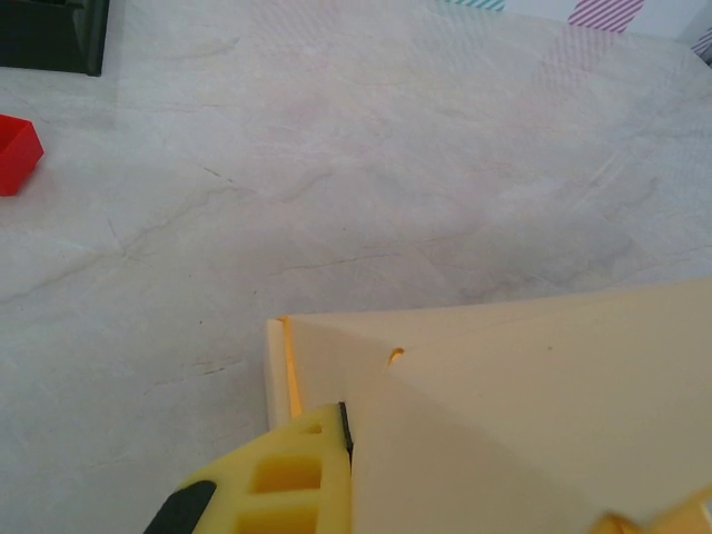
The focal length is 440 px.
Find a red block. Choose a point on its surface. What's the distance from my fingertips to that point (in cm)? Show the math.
Where the fingertips would meet: at (353, 433), depth ≈ 9.3 cm
Red block: at (20, 149), depth ≈ 19.8 cm
Ahead = object depth − fingertip depth = 19.8 − 9.3 = 10.5 cm
Right of the fingertips ≈ -15.1 cm
Down from the fingertips ≈ -9.0 cm
Straight-line distance = √(ahead² + right² + down²) = √(10.5² + (-15.1)² + (-9.0)²) = 20.5 cm
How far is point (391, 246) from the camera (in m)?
0.24
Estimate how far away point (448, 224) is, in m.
0.27
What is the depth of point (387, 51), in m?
0.36
